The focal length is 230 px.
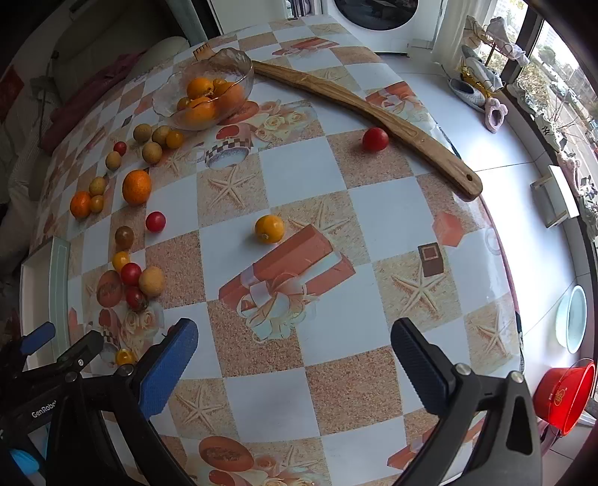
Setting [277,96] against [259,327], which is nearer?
[259,327]

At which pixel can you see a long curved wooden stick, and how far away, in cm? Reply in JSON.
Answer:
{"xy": [374, 112], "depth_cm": 18.5}

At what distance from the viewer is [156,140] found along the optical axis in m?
0.206

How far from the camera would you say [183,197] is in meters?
0.200

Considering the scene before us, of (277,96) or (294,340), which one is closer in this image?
(294,340)

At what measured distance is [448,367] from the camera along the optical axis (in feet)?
0.206

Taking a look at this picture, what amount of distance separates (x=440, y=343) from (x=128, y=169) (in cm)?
38.1

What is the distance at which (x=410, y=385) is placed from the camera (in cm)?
13.7

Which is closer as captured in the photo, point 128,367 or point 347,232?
point 128,367

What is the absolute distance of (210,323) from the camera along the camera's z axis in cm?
16.8

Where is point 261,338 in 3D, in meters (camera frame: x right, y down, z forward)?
(-0.023, 0.061, 0.162)

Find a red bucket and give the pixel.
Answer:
(564,396)

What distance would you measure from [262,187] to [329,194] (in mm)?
57

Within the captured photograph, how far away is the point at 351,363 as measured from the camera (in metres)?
0.149

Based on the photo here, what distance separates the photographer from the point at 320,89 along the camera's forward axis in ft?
0.660

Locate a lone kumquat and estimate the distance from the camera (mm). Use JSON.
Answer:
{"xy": [269, 229], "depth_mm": 165}

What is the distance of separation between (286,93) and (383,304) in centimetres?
24.5

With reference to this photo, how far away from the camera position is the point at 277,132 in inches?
8.05

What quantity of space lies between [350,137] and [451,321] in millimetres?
185

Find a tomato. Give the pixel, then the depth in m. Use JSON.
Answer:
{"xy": [375, 139], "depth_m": 0.172}

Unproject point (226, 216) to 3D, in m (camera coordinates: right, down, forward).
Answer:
(-0.057, -0.033, 0.189)
